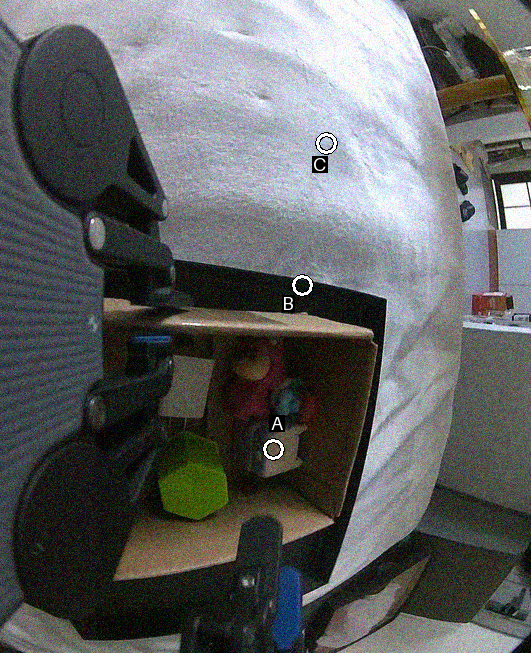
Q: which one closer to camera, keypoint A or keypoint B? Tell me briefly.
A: Should be keypoint A.
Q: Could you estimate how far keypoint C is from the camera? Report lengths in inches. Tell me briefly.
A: Approximately 11.5 in.
